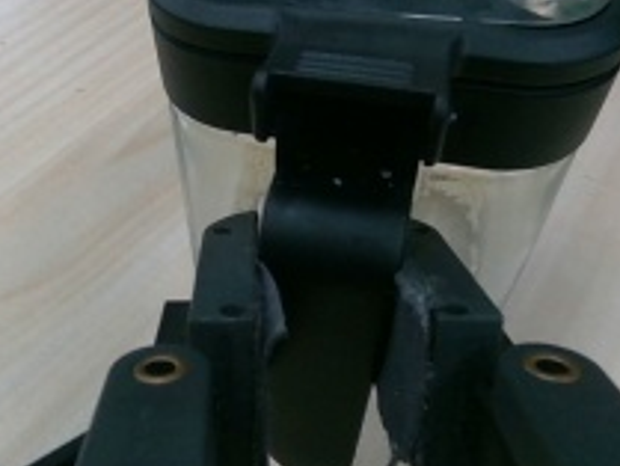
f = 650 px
How far is point (57,417) from point (390,268) (cm)? No need to be exact.

10cm or so.

Compared with point (22,170), is point (526,313) closer to the camera? (Y/N)

Y

From this vantage point, how far off is point (57,417) (cm)? No need to be exact.

About 14cm.

What distance separates point (526,313) from point (75,129) (cm)? No need to be exact.

I get 15cm.

Point (600,250) is how far from point (490,351) (cm)? No need to be exact.

Somewhere around 12cm.

Looking at this photo, what's the depth of point (600,250) (cm)? No need to be exact.

18cm or so.

I'd like the distance from the camera to point (490,351). Answer in cm. No need to be exact.

It's roughly 7cm from the lens.

